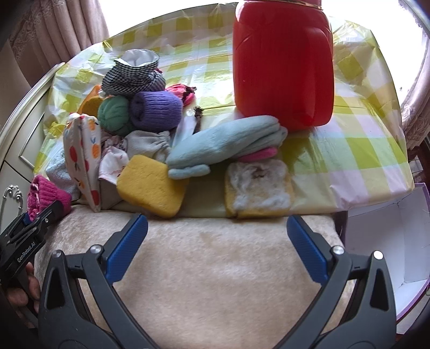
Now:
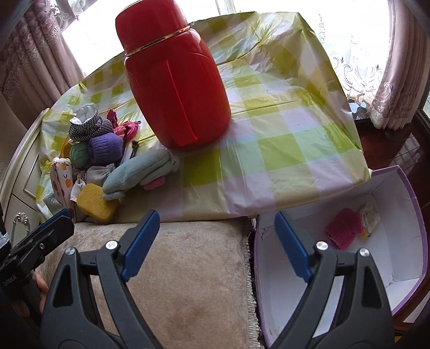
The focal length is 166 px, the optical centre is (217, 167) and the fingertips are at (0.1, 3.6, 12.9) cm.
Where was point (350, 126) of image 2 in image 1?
[403, 143]
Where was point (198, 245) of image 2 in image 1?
[329, 241]
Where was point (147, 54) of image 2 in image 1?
[292, 10]
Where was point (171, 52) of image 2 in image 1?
[314, 20]
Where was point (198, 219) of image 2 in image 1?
[306, 212]
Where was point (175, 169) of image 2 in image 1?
[281, 143]
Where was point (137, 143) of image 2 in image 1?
[201, 111]
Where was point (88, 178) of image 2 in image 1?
[132, 147]
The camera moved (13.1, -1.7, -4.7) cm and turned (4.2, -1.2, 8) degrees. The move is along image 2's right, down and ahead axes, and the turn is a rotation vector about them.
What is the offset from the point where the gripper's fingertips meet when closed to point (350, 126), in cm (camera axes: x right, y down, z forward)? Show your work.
In image 1: (403, 143)
Lens distortion: too large to triangulate
Estimated depth ~ 19.7 cm
Right of the camera ~ 21.5 cm
Down from the camera ~ -6.5 cm
Offset = (right, down, depth) - fingertips = (21.5, -6.5, 19.7) - (0.1, 3.6, 12.9) = (21.4, -10.1, 6.8) cm
Between the fingers? no
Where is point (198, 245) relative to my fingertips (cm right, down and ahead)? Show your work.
In image 1: (329, 241)
Lens distortion: too large to triangulate
Estimated depth ~ 15.2 cm
Right of the camera ~ -1.9 cm
Down from the camera ~ 7.9 cm
Offset = (right, down, depth) - fingertips = (-1.9, 7.9, 15.2) - (0.1, 3.6, 12.9) = (-2.0, 4.3, 2.3) cm
Between the fingers? no
